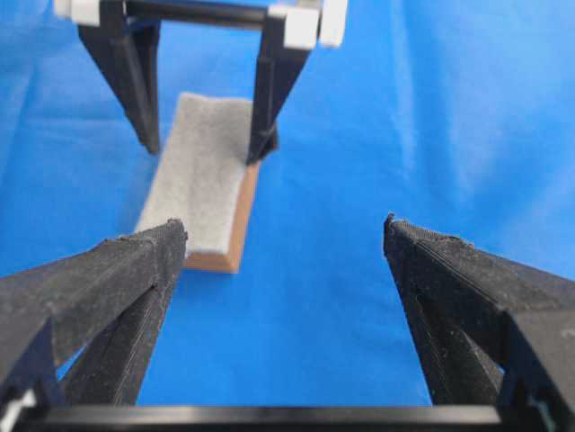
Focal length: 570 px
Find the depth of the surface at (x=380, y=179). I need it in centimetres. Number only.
36.5

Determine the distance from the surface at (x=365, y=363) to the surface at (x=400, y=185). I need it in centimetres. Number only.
11.6

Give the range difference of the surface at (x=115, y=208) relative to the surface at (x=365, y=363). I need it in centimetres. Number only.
5.2

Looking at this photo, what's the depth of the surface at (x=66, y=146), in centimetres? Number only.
38.2

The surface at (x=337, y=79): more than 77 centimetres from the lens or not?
nope

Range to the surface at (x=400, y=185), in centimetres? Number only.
36.2

